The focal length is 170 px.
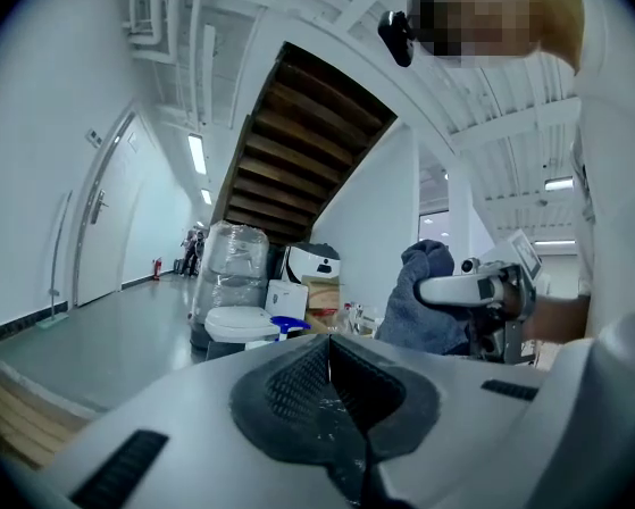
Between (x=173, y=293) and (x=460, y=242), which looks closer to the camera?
(x=460, y=242)

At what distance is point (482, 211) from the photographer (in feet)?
8.187

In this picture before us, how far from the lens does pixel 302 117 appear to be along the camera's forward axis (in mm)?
1360

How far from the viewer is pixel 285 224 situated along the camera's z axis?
8.190 ft

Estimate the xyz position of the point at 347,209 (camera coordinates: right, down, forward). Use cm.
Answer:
(35.6, -54.6, 200.3)

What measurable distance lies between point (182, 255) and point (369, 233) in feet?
16.064

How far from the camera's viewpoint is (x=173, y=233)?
3.278m

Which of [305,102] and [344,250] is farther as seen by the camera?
[344,250]

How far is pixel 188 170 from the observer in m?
3.104

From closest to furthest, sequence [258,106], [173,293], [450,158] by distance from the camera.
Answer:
[258,106] < [450,158] < [173,293]

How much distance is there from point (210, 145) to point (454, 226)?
359.5cm

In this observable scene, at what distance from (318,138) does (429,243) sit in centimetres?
183.3

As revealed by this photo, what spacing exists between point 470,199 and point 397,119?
1.214m

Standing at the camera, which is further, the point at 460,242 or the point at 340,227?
the point at 340,227

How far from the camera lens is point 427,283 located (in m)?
0.146

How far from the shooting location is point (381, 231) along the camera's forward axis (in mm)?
1473

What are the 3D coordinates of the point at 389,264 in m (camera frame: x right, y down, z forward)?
(0.589, 0.083, 1.336)

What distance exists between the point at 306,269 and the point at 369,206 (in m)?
0.909

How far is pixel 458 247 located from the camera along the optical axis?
146.9cm

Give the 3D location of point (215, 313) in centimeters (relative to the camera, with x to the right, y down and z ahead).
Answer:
(-66.3, 38.2, 99.5)

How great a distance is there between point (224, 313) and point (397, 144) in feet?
6.934

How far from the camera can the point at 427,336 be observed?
13.9cm

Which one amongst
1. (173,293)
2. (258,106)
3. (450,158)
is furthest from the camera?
(173,293)
